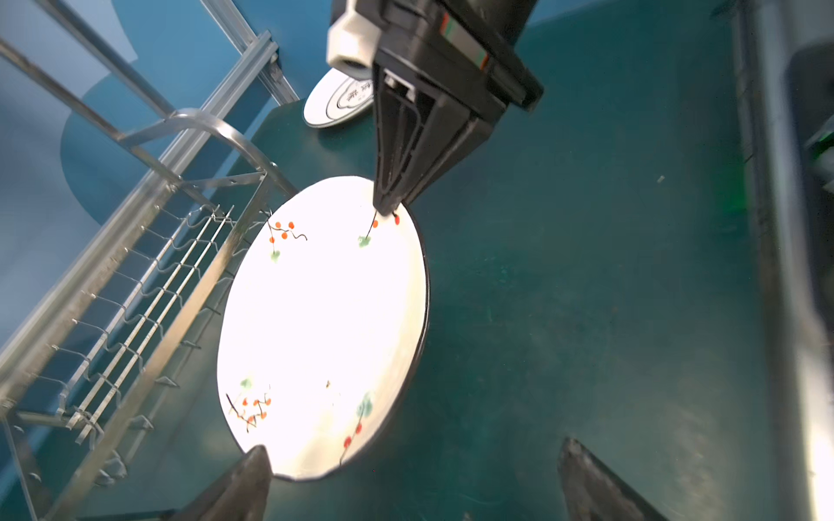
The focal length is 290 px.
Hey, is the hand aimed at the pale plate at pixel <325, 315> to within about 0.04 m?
no
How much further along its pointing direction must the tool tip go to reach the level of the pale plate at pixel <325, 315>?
11.2 cm
